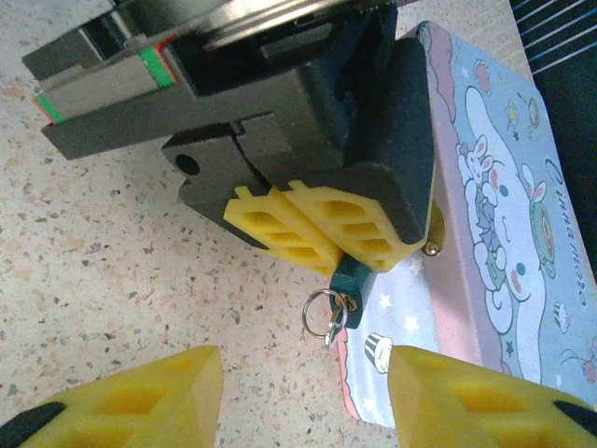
Checking: how far is the key at (338, 302) from my camera right now in cm? Write numbers in words. twelve centimetres
Checking: how far is the padlock at (354, 276) from my camera right now in cm? Write numbers in words. eleven centimetres
Checking: how far is the point at (576, 98) from my camera right now in cm? Write numbers in words. forty-six centimetres
Checking: how far is the point at (402, 288) from my camera right now in cm? Write numbers in words. fifteen centimetres
Checking: how far is the point at (488, 122) from my camera right now in cm? Write numbers in words. seventeen centimetres
Checking: how far is the point at (400, 414) from my camera right now in cm? Write numbers in words. eight centimetres
Please report the distance between the lens and the point at (159, 107). Answer in cm. Write numbers in words. seven centimetres
